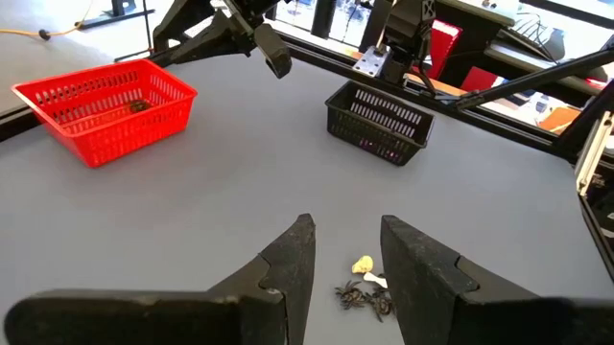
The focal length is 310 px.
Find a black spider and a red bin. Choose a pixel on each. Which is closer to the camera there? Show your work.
Black spider: pixel (350, 295), depth ≈ 29.1 cm
Red bin: pixel (109, 108), depth ≈ 40.6 cm
Depths: 29.1 < 40.6
Closer: black spider
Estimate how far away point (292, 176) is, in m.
0.39
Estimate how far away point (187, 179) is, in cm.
35.4
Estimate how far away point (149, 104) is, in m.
0.43
